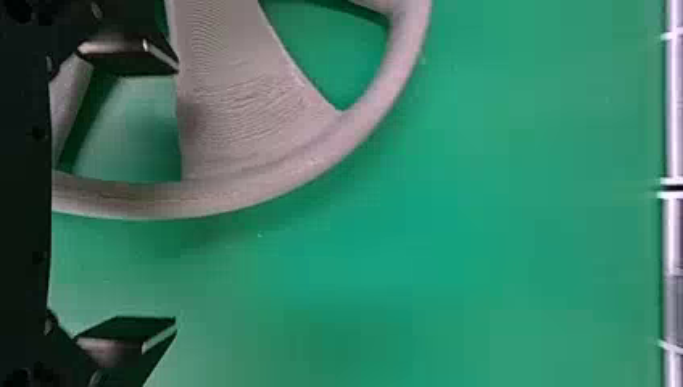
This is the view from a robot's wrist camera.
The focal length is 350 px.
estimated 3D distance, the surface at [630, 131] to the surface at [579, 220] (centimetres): 11.6
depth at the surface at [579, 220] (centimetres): 34.6
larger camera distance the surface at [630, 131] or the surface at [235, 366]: surface at [630, 131]
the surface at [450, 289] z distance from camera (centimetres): 31.8
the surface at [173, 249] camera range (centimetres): 27.3
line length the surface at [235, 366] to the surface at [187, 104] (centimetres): 21.4
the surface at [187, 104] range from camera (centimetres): 27.0
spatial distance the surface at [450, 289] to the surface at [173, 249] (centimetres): 24.0
